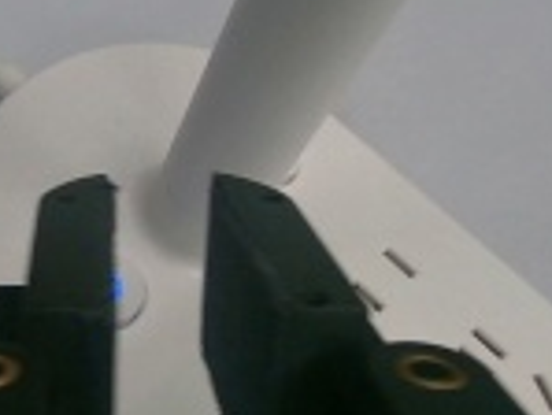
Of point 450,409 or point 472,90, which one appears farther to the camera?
point 472,90

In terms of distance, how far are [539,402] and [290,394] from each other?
4.49 inches

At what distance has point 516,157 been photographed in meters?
0.264

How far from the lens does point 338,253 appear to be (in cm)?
18.1

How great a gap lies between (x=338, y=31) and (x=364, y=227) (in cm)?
7.8

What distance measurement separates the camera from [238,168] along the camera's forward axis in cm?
12.8

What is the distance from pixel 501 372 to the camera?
0.593ft

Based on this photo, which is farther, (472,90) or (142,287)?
(472,90)

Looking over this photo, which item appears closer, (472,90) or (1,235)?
(1,235)

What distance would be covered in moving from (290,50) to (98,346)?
0.197 feet

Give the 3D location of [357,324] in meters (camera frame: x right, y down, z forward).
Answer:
(0.007, 0.011, 0.080)

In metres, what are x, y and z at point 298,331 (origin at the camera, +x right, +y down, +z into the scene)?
(0.002, 0.012, 0.079)

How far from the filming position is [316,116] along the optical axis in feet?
0.410

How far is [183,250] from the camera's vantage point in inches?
6.42

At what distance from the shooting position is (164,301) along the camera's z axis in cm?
15.9

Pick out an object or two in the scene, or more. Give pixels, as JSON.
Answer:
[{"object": "small round button", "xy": [127, 290]}]

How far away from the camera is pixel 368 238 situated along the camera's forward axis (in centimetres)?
18.6

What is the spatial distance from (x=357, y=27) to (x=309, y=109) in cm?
1.7
